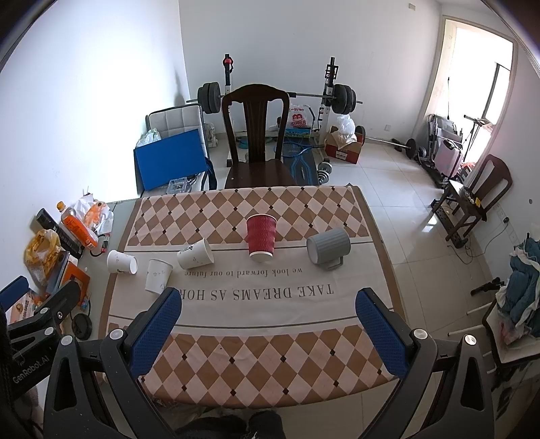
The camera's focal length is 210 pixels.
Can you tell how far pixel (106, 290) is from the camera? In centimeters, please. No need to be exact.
That's 51 cm.

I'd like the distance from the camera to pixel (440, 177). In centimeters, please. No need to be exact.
Its depth is about 199 cm.

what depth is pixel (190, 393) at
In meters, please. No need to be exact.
The depth is 0.36 m.

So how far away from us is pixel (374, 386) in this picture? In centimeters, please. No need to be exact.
Around 37 cm.

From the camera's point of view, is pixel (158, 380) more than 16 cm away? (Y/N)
Y

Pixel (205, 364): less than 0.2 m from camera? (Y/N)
N

